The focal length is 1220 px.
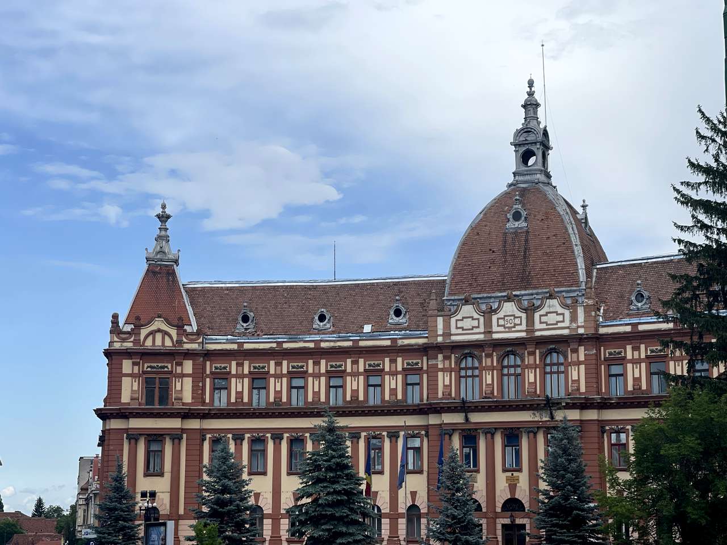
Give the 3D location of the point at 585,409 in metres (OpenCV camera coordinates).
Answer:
(12.52, 7.75, 69.00)

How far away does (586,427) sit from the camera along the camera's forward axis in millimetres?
68812

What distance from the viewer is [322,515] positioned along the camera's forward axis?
58969 mm

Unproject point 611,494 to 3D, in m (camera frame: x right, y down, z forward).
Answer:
(12.19, 10.90, 60.06)

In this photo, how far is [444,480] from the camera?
61.0 metres

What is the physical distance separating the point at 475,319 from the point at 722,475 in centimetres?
2526

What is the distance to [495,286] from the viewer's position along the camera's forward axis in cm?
7331

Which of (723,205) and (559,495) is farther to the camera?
(559,495)

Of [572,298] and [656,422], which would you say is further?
[572,298]

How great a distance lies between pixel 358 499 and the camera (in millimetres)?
59156

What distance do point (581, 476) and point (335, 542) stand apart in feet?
40.2

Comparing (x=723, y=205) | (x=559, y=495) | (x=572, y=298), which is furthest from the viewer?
(x=572, y=298)

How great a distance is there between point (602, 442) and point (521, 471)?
4.86 m

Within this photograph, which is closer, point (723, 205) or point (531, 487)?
point (723, 205)

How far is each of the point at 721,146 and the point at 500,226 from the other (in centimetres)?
2677

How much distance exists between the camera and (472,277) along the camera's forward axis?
7425cm

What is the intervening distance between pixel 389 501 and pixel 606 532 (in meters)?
21.3

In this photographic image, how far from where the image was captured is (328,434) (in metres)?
59.4

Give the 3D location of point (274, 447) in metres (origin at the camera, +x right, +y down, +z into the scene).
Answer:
(-5.40, 10.58, 73.81)

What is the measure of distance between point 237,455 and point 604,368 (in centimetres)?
2248

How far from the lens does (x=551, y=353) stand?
7050cm

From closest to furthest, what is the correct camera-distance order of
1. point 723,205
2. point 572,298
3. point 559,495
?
1. point 723,205
2. point 559,495
3. point 572,298

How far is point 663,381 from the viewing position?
68375 mm
